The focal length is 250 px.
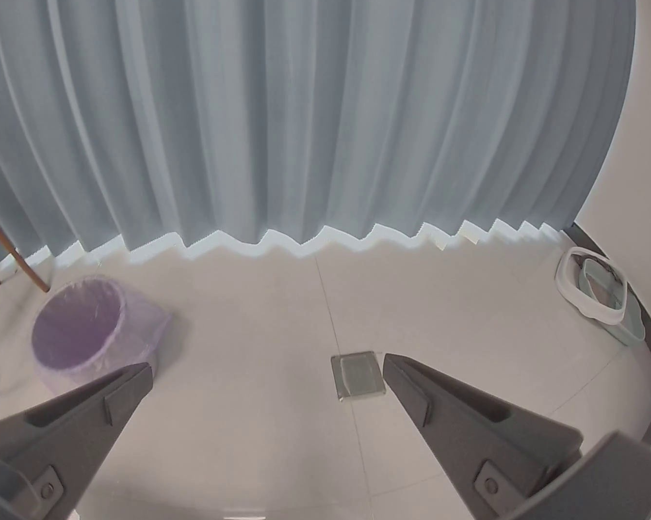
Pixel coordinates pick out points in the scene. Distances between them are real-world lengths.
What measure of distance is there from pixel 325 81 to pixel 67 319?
0.816 metres

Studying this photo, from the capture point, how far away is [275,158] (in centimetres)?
68.0

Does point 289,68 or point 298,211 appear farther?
point 298,211

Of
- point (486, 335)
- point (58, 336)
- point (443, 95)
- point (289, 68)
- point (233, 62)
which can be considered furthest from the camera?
point (486, 335)

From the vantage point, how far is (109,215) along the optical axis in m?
0.678

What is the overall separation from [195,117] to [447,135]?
2.414 feet

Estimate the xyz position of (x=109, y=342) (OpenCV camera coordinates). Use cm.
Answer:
(-34.6, 14.7, 30.5)

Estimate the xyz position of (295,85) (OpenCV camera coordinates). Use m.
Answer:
(-0.058, -0.431, 0.532)

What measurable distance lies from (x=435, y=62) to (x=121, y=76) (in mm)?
842

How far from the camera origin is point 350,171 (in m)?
0.763

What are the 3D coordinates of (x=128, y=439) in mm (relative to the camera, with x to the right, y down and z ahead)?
(-405, 413, 373)

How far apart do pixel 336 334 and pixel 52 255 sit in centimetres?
109.0

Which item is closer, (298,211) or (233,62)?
(233,62)

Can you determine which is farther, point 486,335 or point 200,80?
point 486,335

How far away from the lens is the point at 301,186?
0.711 m

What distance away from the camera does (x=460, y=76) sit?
568 mm

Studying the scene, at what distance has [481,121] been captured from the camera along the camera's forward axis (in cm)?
67.8

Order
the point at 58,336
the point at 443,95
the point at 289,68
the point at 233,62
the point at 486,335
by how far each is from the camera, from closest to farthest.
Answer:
1. the point at 58,336
2. the point at 233,62
3. the point at 289,68
4. the point at 443,95
5. the point at 486,335

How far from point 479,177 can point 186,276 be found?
3.482 ft

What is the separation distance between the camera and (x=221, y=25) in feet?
1.216

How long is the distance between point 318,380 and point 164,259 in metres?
0.640

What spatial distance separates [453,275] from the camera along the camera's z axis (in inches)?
34.40

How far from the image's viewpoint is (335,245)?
2.993 ft
